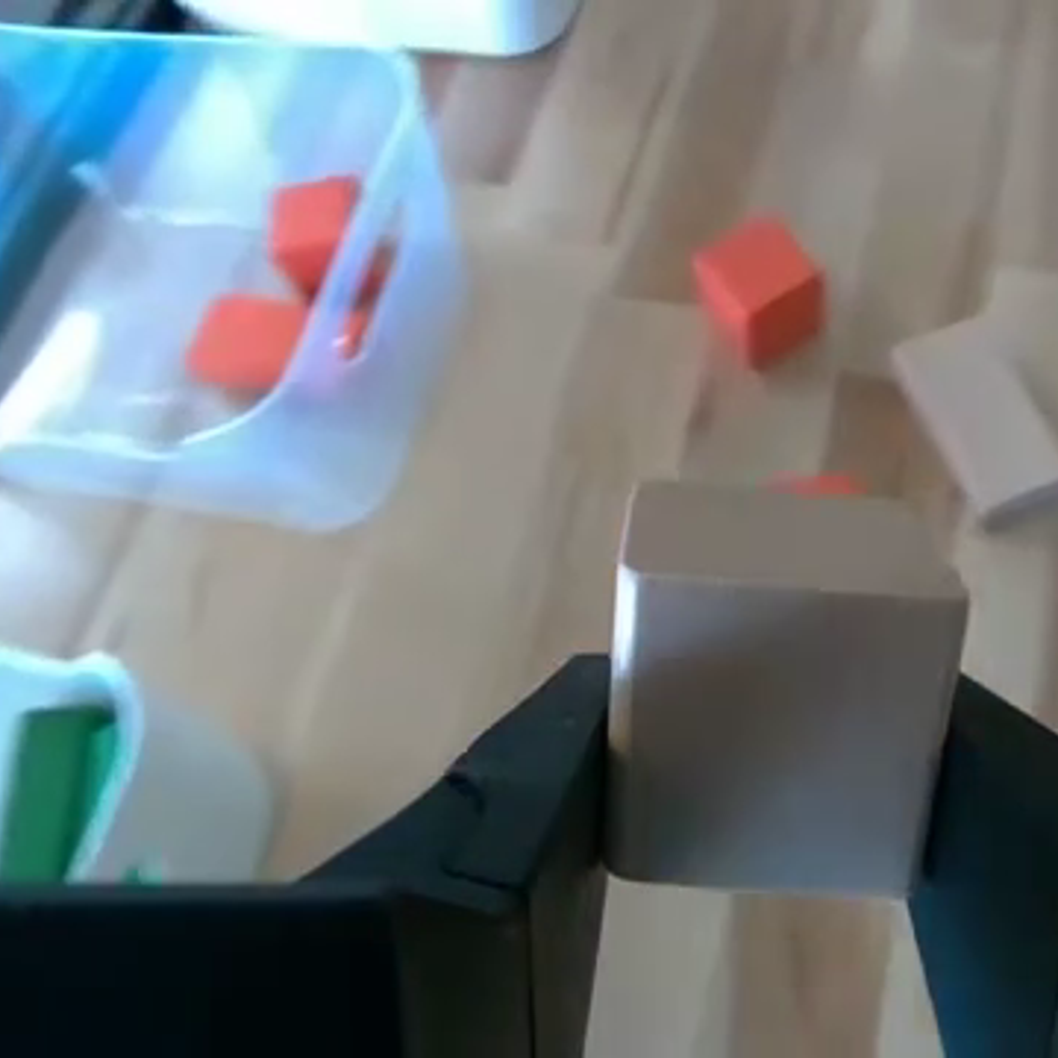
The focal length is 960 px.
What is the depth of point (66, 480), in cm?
31.9
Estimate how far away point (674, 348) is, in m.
0.320
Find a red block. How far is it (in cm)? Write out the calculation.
Position in the image: (756, 268)
Endpoints: (727, 235), (801, 345)
Size in the image = √((801 - 727)² + (345 - 235)²) = 133 px
Actual size ≈ 4.2 cm
Depth = focal length × actual size / size in the image = 960 × 4.2 / 133 = 30.3 cm
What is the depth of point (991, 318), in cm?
30.8
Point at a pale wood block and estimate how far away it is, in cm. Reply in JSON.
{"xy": [789, 592], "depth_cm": 8.0}
